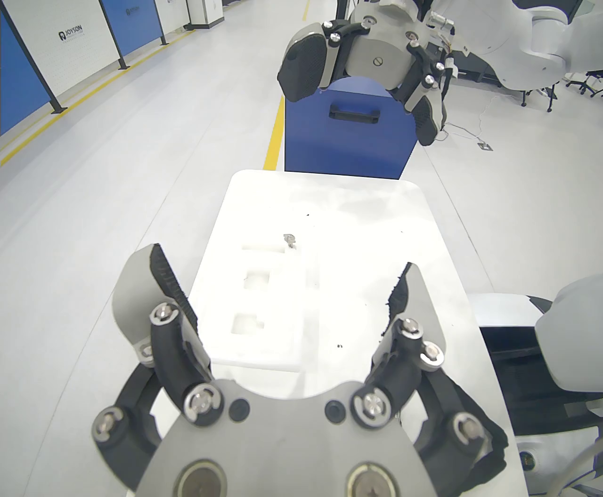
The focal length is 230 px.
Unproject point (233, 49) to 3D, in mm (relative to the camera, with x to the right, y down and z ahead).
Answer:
(-929, -3454, 3640)

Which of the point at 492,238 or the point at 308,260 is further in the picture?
the point at 492,238

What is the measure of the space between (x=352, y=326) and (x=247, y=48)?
4941 mm

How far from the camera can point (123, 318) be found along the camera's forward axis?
0.08 metres

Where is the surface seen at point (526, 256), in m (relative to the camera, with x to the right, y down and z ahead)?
(1.529, 0.025, 1.347)

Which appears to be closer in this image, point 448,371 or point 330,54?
point 330,54

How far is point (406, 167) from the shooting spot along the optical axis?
185.1 centimetres

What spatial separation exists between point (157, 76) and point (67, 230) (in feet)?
9.21

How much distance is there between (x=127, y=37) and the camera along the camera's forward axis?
10.231 ft

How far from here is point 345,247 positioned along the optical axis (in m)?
0.56

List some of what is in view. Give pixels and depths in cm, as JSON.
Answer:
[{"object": "small metal key", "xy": [290, 239], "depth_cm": 52.3}, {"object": "blue cabinet", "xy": [350, 140], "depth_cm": 69.6}, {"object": "foam tray", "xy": [282, 339], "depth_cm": 39.3}]

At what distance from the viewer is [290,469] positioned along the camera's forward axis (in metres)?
0.05

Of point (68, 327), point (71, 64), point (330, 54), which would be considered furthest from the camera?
point (71, 64)

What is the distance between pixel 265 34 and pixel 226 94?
3.13 m

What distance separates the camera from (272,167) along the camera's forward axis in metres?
1.78

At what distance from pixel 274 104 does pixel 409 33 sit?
2.68 m

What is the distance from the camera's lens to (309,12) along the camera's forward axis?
468.6 centimetres

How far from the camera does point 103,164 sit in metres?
1.77
